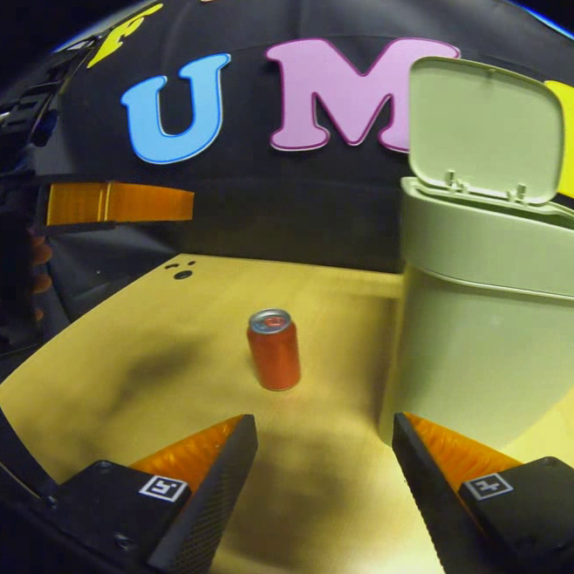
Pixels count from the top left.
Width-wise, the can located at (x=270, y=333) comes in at 5.8 cm.
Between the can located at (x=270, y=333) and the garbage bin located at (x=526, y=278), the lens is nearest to the garbage bin.
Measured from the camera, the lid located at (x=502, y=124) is 19.4 cm away.
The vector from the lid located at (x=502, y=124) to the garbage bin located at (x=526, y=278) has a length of 23.4 cm.
